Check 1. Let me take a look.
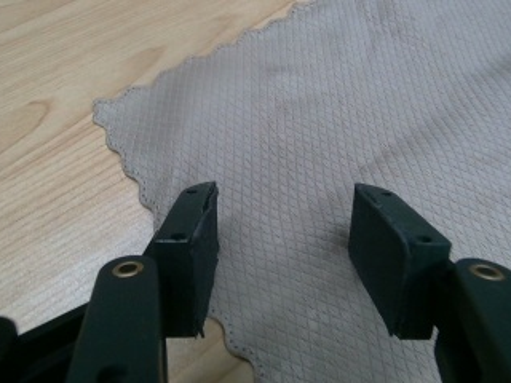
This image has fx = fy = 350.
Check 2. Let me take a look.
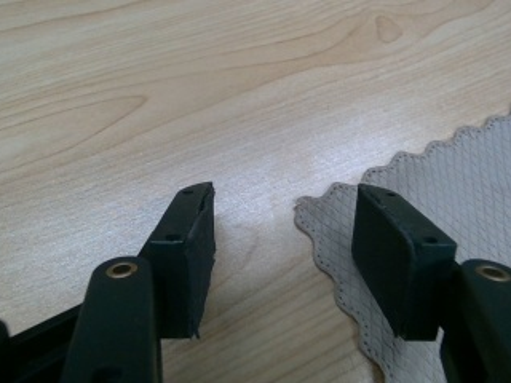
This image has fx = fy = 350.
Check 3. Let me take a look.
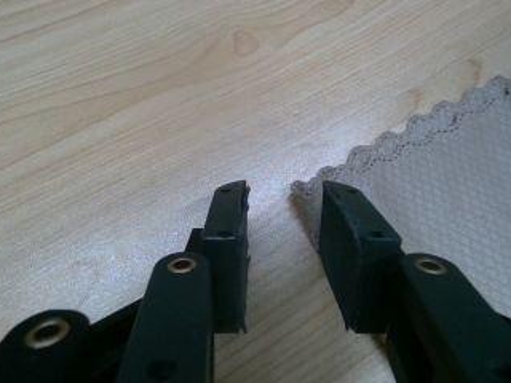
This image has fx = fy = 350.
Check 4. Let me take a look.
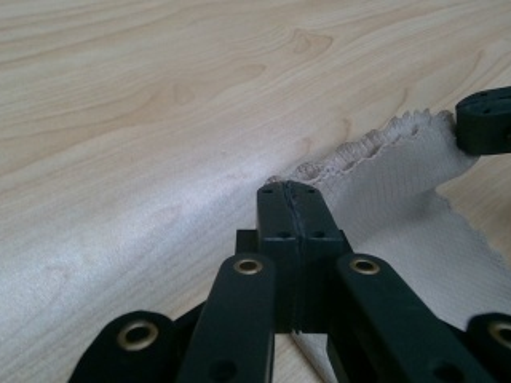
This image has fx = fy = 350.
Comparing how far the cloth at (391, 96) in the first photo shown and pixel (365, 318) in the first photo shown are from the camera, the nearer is pixel (365, 318) in the first photo shown.
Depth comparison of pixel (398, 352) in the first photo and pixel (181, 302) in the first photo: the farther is pixel (398, 352) in the first photo.
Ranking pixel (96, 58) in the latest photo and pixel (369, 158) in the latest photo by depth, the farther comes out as pixel (96, 58) in the latest photo.
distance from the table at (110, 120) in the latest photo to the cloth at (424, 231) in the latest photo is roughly 17.3 cm
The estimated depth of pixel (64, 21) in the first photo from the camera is 15.5 cm.
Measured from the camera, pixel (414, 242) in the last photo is 18.4 cm away.
